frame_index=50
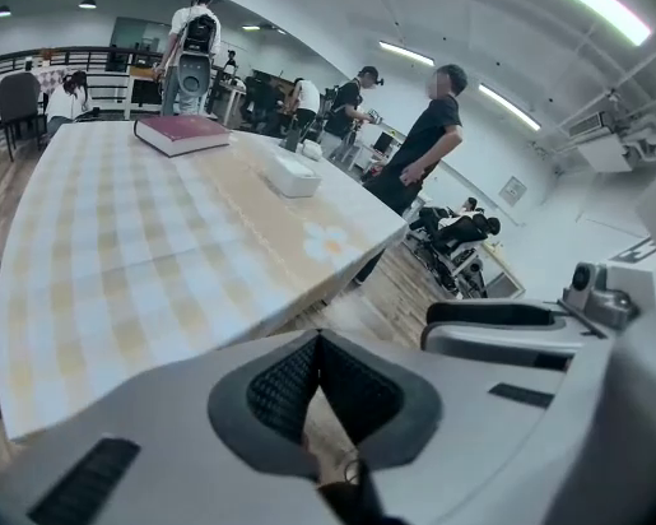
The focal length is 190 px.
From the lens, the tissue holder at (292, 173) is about 46.1 cm away.
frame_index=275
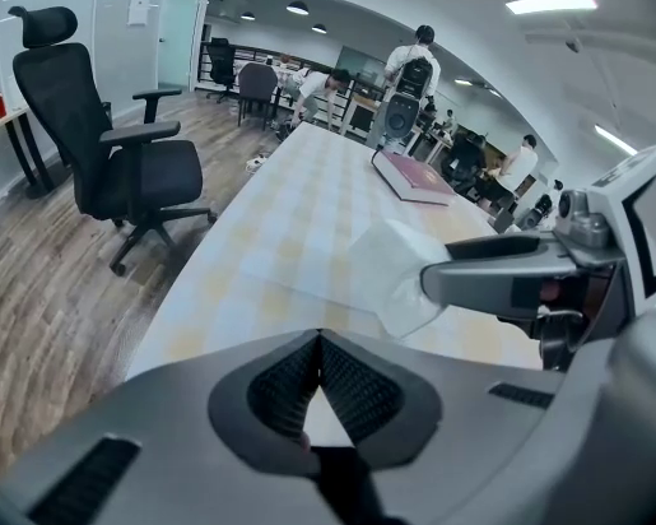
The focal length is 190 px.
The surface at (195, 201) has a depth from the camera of 111.0 cm.
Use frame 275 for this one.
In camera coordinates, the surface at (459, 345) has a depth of 25.9 cm.
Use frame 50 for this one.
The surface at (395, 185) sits 106.9 cm from the camera.
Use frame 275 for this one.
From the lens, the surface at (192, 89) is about 226.3 cm away.
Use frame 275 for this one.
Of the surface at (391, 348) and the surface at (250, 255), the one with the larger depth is the surface at (250, 255).
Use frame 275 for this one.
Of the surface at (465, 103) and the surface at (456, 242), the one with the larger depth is the surface at (465, 103).
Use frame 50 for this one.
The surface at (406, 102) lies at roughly 335.5 cm from the camera.
